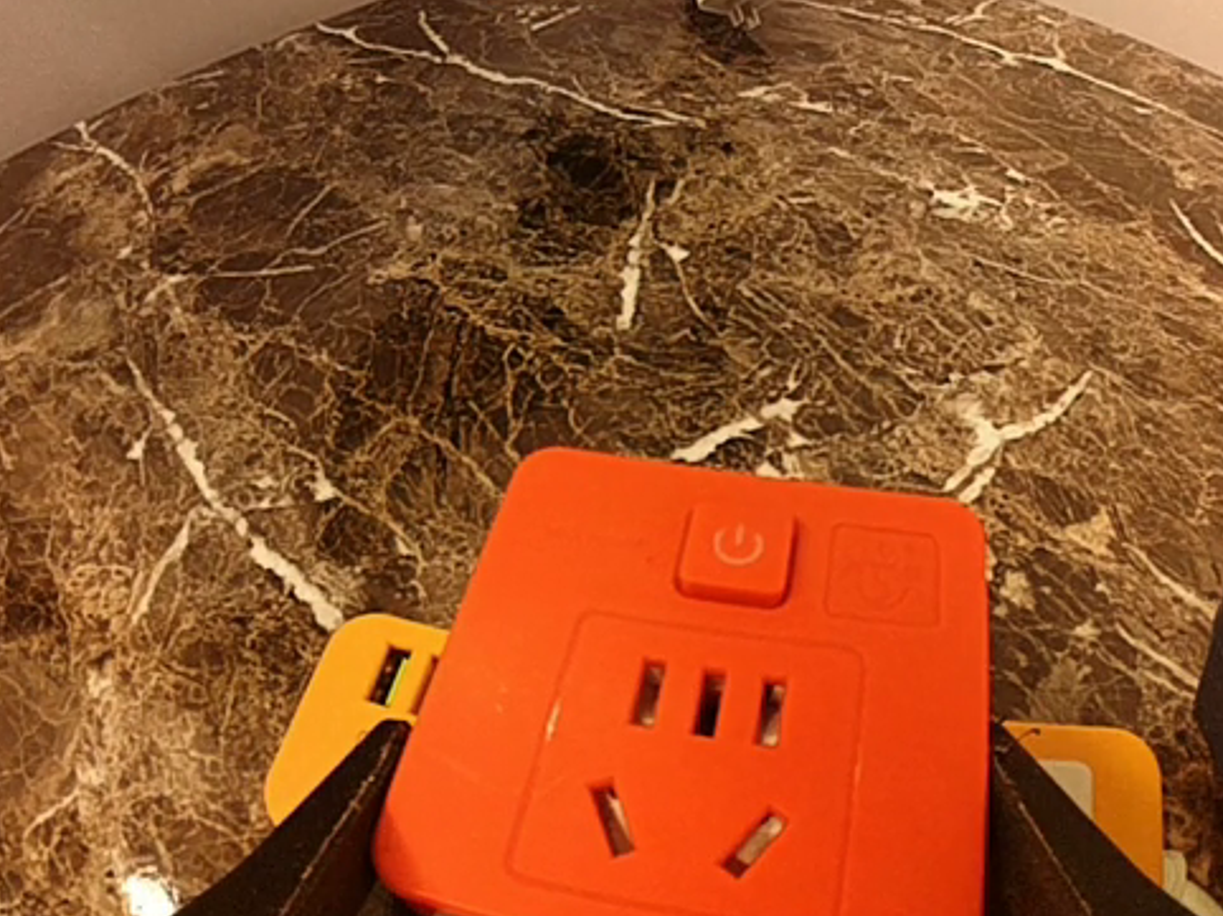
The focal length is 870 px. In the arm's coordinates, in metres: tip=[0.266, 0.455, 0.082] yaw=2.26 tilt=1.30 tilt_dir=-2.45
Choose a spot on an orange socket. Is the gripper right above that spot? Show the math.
Orange socket: pixel (701, 721)
Going straight down, the gripper lands at: (690, 774)
Error right in the picture ≈ 0.001 m
Error up in the picture ≈ -0.001 m
Picture right, in the arm's axes = (cos(yaw), sin(yaw)) = (cos(2.26), sin(2.26)) = (-0.636, 0.772)
Picture up, in the arm's axes = (-sin(yaw), cos(yaw)) = (-0.772, -0.636)
Move = error right × picture right + error up × picture up = 0.001 × (-0.636, 0.772) + (-0.001) × (-0.772, -0.636) = (0.000, 0.001) m
Target = tip + move = (0.266, 0.455) + (0.000, 0.001) = (0.266, 0.456) m
Length of the move = √(0.000² + 0.001²) = 0.001 m
Lined up (within 0.02 m)? 0.001 < 0.02, so yes
